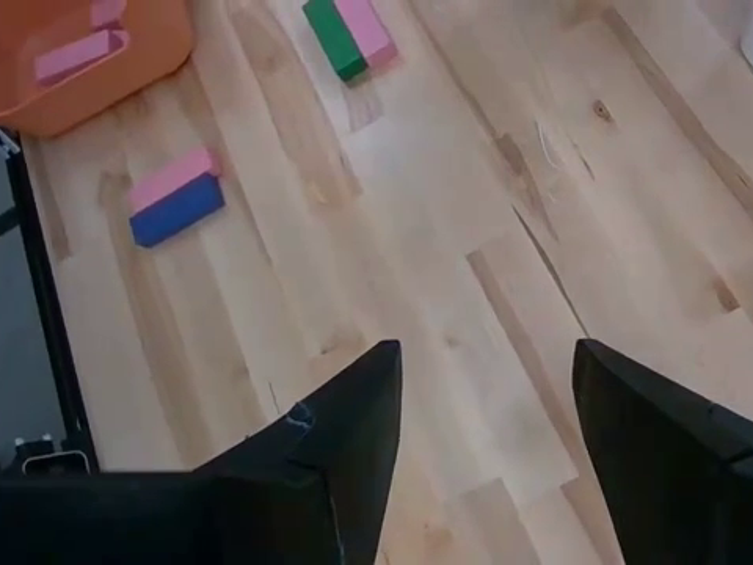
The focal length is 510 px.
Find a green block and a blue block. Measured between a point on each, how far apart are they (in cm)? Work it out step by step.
Green block: at (333, 38), depth ~ 39.2 cm
Blue block: at (193, 201), depth ~ 39.5 cm
Difference across the image ~ 16.6 cm
Depth difference = 39.5 - 39.2 = 0.3 cm
Total distance = sqrt(difference across the image**2 + depth difference**2) = sqrt(16.6**2 + 0.3**2) = 16.6 cm
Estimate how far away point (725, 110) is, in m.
0.325
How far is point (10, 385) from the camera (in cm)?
41.2
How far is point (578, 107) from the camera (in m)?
0.349
